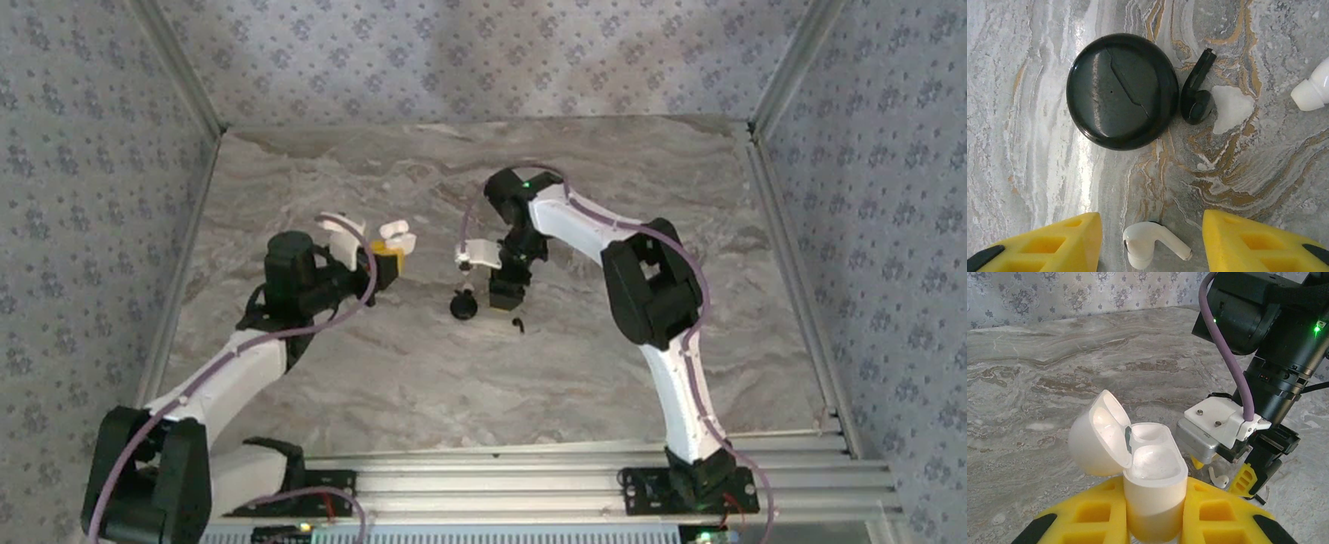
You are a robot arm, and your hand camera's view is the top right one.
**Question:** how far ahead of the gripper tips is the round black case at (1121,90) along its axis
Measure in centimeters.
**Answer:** 1.7 cm.

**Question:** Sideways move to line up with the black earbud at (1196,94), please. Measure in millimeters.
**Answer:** Right 18 mm.

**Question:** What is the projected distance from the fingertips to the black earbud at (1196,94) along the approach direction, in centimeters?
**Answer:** 1.8 cm.

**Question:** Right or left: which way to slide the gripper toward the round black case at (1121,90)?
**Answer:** Left.

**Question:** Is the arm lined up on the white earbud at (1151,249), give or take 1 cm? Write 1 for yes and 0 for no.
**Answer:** 0

